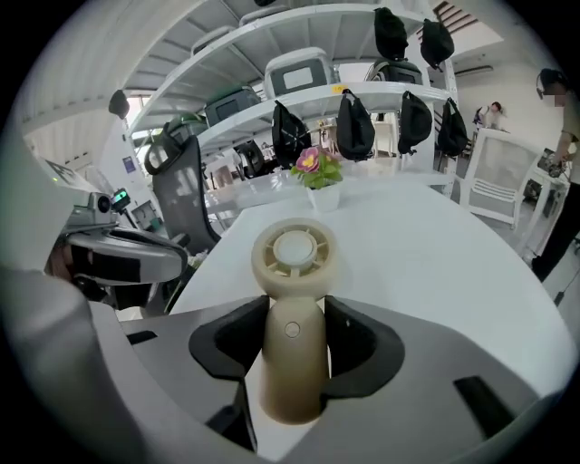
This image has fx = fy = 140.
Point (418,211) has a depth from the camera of 24 cm.
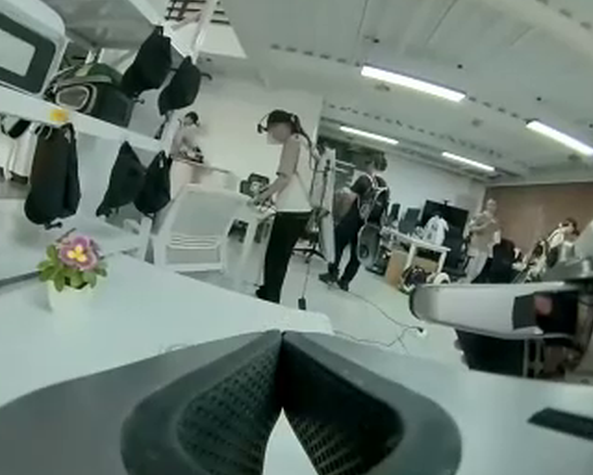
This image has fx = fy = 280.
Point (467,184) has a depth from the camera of 462 cm.
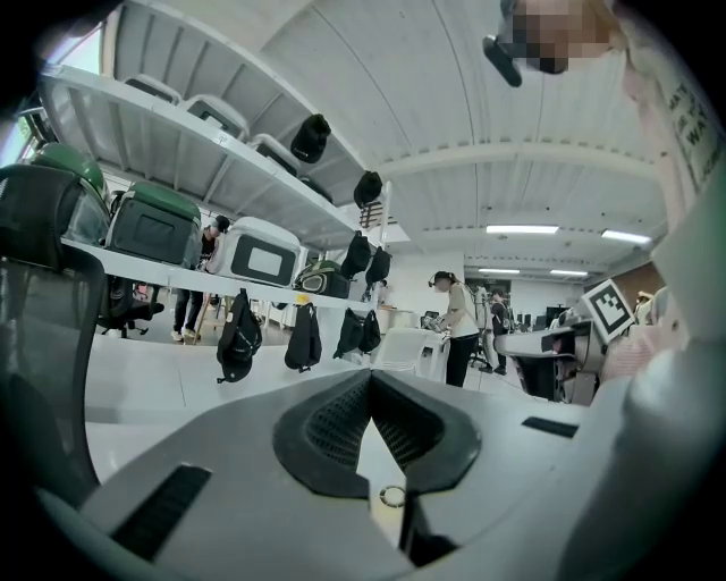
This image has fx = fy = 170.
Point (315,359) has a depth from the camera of 62 cm.
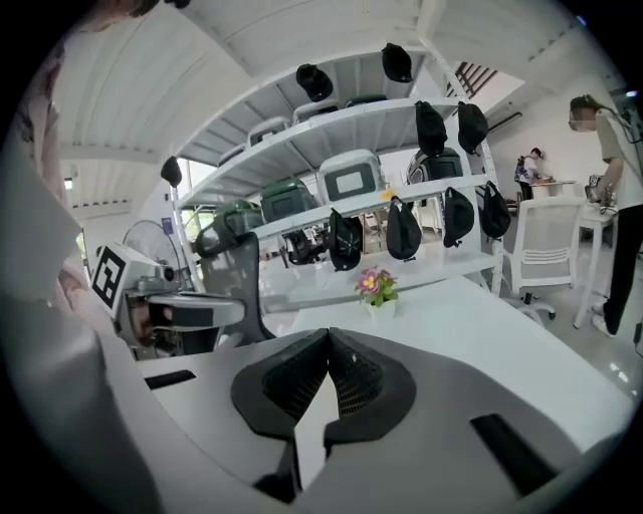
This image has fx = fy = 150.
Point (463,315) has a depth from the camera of 30 cm.
